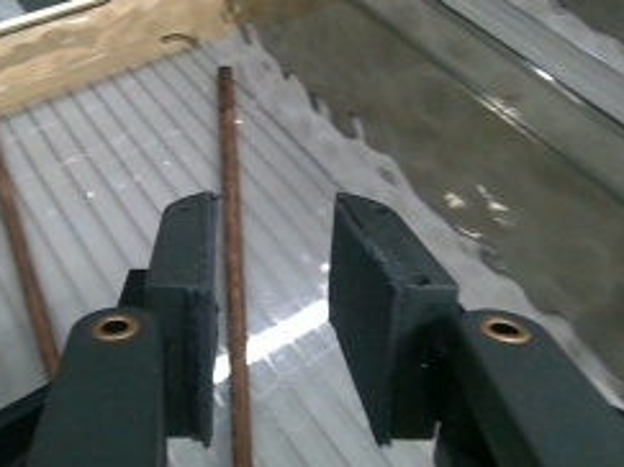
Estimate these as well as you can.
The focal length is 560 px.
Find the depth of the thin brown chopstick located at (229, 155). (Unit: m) about 0.226 m
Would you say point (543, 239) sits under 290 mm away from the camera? yep
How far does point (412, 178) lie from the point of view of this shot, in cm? about 19.7 cm
